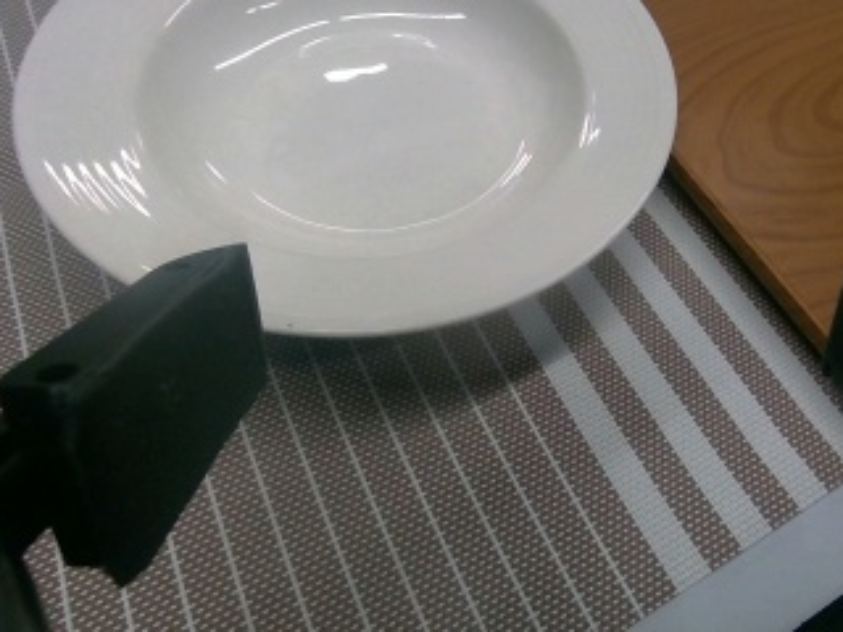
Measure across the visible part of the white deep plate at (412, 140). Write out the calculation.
Real span: about 18.7 cm
Opposite edges: (25, 168), (659, 168)
Span in pixels = 659 - 25 = 634 px
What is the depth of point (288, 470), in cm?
16.0
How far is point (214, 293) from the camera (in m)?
0.076
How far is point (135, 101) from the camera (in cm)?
18.5
